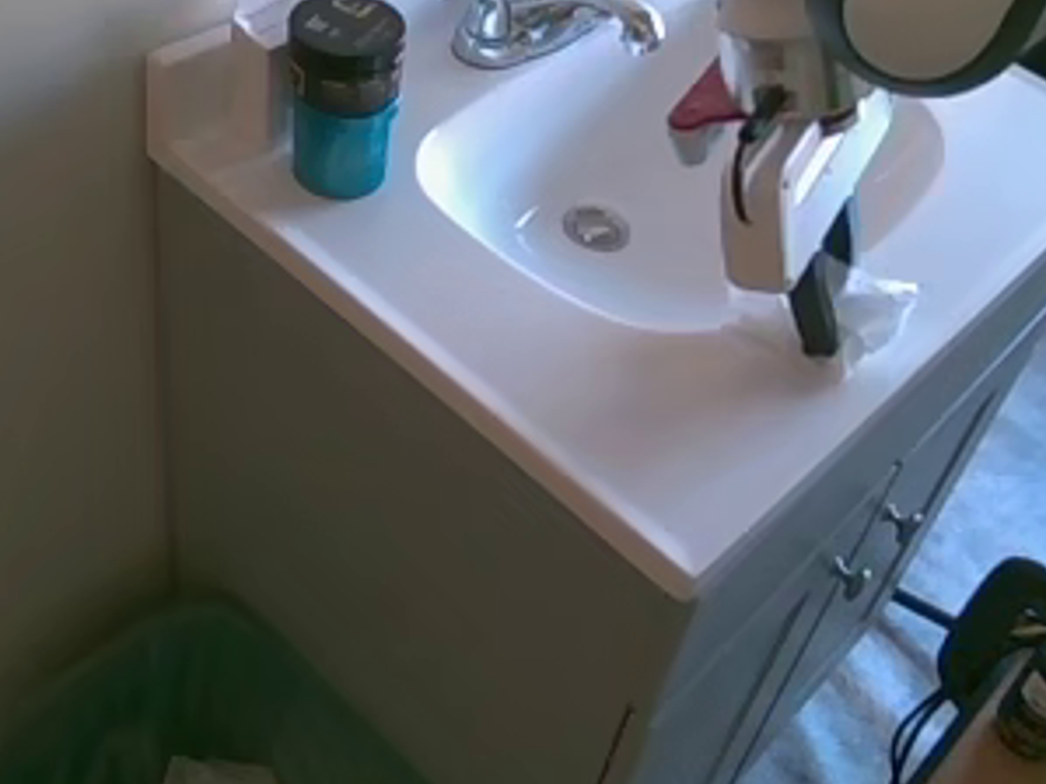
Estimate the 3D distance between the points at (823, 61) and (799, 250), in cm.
10.1
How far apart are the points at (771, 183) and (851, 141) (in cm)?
11.0
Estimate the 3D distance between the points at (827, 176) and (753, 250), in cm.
7.4
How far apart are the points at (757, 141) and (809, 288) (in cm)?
13.2
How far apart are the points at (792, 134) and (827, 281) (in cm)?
11.4
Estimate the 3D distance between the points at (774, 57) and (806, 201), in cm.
8.0
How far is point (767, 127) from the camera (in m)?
0.719
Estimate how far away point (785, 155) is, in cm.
71.8
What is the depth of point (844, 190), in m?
0.793
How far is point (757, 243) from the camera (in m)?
0.724
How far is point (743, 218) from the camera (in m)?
0.716
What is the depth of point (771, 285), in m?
0.732
